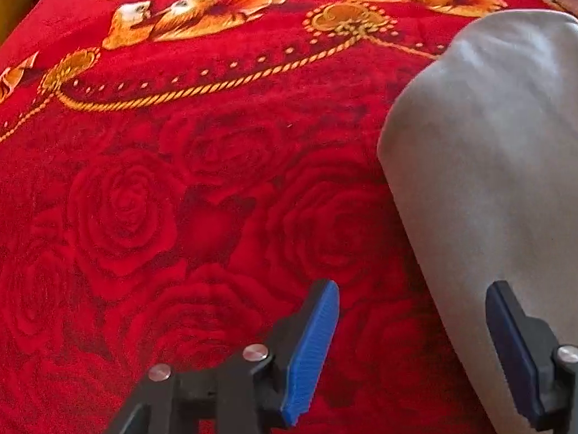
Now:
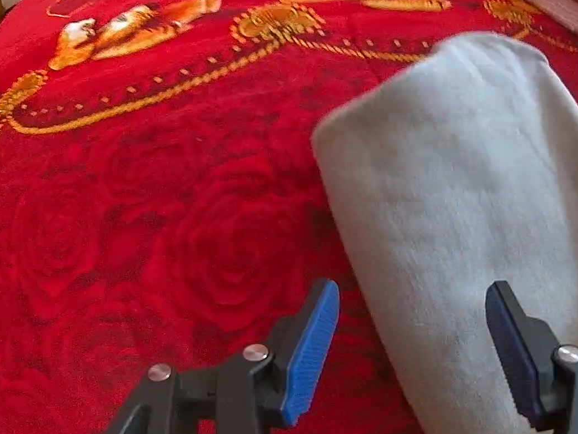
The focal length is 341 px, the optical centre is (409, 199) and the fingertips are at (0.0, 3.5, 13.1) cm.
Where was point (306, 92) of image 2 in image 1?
[391, 89]
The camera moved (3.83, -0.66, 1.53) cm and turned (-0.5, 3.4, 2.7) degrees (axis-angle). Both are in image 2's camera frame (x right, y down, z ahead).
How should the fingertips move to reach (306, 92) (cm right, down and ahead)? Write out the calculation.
In image 1: (391, 89)
Lens distortion: too large to triangulate
Depth ≈ 21.4 cm
Right of the camera ≈ -6.9 cm
Down from the camera ≈ -7.2 cm
Offset = (right, down, depth) - fingertips = (-6.9, -7.2, 21.4) - (0.0, 3.5, 13.1) = (-6.9, -10.7, 8.3) cm
Would the fingertips close on that exact spot? no
